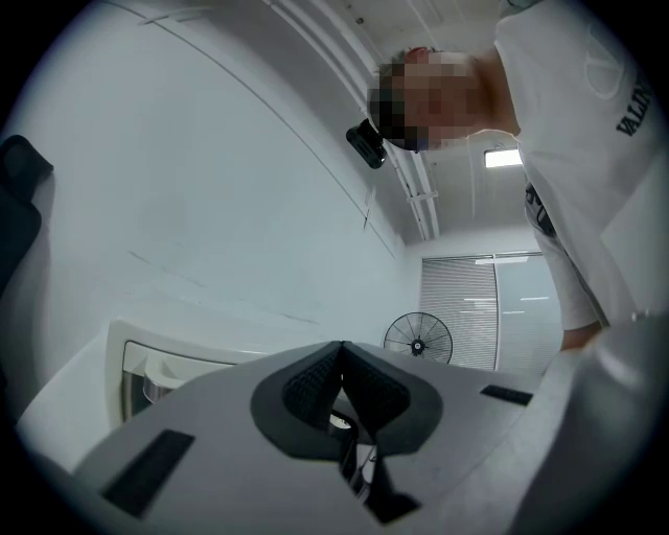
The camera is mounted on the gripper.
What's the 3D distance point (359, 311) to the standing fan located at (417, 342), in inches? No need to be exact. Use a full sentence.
In the real scene, point (359, 311) and the standing fan located at (417, 342) are separated by 35 inches, point to point.
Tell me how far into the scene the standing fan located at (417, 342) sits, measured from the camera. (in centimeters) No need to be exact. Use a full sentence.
In camera coordinates, the standing fan located at (417, 342) has a depth of 160 centimeters.
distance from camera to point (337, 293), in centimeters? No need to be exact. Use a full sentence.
Relative to the camera, point (337, 293) sits at a depth of 116 centimeters.
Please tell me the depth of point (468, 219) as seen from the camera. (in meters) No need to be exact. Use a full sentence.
From the viewpoint of this photo, point (468, 219) is 2.14 meters away.
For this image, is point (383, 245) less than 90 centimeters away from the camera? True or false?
False.
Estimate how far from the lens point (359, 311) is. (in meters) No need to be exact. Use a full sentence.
From where the picture was taken, point (359, 311) is about 1.37 meters away.
